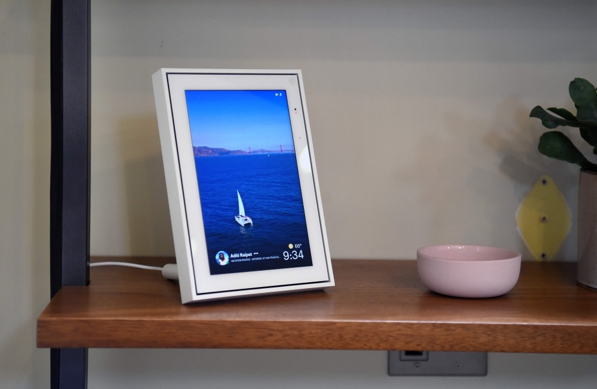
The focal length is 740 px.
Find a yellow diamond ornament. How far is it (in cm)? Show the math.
Pixel: (544, 219)
Opposite edges: (542, 259), (545, 175)
Apparent span = √((545 − 542)² + (259 − 175)²) = 84 px
Actual span ≈ 10.0 cm
Distance = focal length × actual span / apparent span = 740 × 10.0 / 84 = 88.1 cm
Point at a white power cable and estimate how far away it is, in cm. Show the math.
Pixel: (165, 270)
Opposite edges: (90, 264), (177, 271)
Apparent span = √((177 − 90)² + (271 − 264)²) = 87 px
Actual span ≈ 8.8 cm
Distance = focal length × actual span / apparent span = 740 × 8.8 / 87 = 74.9 cm
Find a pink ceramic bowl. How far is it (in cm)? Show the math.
Pixel: (468, 269)
Opposite edges: (417, 266), (519, 272)
Apparent span = √((519 − 417)² + (272 − 266)²) = 102 px
Actual span ≈ 9.6 cm
Distance = focal length × actual span / apparent span = 740 × 9.6 / 102 = 69.6 cm
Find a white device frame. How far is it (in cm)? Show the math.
Pixel: (191, 194)
Opposite edges: (205, 70), (259, 294)
Apparent span = √((259 − 205)² + (294 − 70)²) = 230 px
Actual span ≈ 21.6 cm
Distance = focal length × actual span / apparent span = 740 × 21.6 / 230 = 69.5 cm
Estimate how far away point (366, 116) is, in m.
0.86
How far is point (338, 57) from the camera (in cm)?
85.9
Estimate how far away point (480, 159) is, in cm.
87.0
